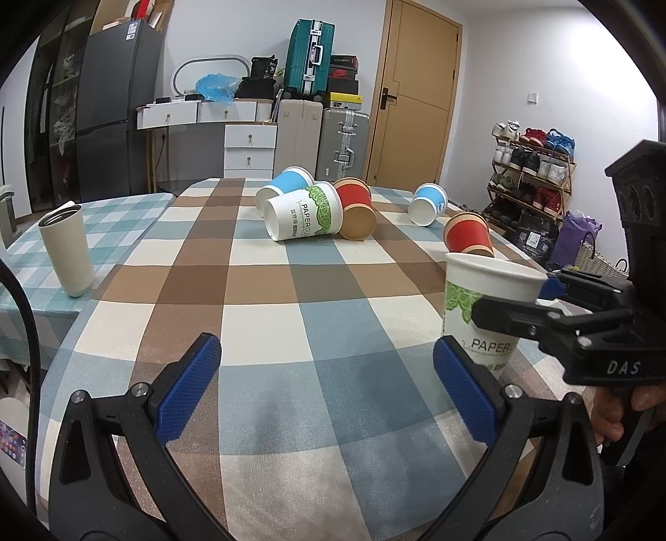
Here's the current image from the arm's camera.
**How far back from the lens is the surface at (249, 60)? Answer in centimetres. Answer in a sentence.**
The distance from the camera to the surface at (249, 60) is 166 cm.

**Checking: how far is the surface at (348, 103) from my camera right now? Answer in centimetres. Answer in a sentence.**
The z-distance from the camera to the surface at (348, 103) is 181 cm.

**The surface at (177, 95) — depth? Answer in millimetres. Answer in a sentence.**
The surface at (177, 95) is at a depth of 1587 mm.

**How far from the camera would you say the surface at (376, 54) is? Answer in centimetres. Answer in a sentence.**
The estimated depth of the surface at (376, 54) from the camera is 209 cm.

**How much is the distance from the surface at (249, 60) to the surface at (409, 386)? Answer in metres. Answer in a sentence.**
Measured in 3D, the distance from the surface at (249, 60) to the surface at (409, 386) is 2.53 m.

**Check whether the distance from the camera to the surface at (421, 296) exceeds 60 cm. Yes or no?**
no

